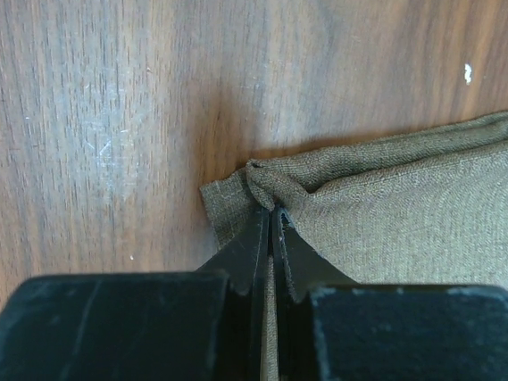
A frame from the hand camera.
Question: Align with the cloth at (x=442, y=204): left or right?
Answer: right

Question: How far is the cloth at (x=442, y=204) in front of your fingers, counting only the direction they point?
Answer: 1.6 cm

